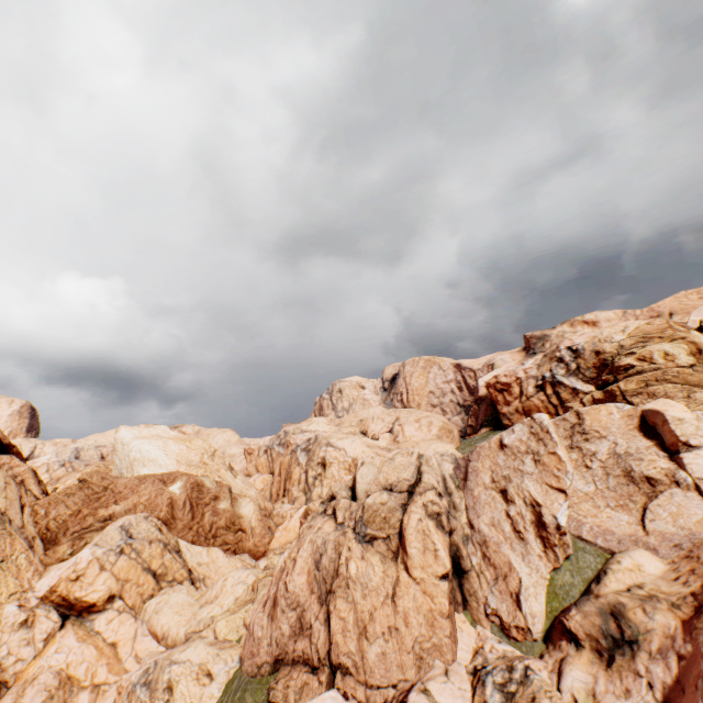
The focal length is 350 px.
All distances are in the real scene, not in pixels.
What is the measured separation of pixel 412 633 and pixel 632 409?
45.9ft

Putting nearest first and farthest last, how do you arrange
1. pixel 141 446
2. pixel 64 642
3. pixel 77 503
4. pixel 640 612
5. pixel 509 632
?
1. pixel 640 612
2. pixel 509 632
3. pixel 64 642
4. pixel 77 503
5. pixel 141 446

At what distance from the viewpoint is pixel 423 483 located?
17.2m

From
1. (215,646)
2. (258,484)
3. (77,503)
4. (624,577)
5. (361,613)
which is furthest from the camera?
(258,484)

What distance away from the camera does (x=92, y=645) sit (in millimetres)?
25031

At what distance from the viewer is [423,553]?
15062 millimetres

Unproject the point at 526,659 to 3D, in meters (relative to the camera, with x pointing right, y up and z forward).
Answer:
(5.81, -10.22, 11.66)

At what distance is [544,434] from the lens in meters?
16.3

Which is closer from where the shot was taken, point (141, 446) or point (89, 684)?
point (89, 684)

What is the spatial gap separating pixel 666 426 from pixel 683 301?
74531 mm

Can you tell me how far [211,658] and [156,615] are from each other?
11.2 m

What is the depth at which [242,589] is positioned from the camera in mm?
27938

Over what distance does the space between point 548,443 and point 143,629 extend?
106 ft

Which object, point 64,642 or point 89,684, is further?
point 64,642

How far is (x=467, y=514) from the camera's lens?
55.9 feet

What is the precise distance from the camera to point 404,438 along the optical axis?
76.7 metres

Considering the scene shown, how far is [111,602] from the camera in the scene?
91.5 ft

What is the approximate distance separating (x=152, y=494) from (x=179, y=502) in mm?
2902

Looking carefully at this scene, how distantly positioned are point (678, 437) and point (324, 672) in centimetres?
1761

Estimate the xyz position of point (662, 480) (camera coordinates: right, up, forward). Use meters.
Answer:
(12.50, -5.18, 14.11)

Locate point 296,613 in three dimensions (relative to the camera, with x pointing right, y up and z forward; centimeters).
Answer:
(-260, -1226, 1645)

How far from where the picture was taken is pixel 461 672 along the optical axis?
1240 cm

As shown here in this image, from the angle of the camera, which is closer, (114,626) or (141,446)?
(114,626)
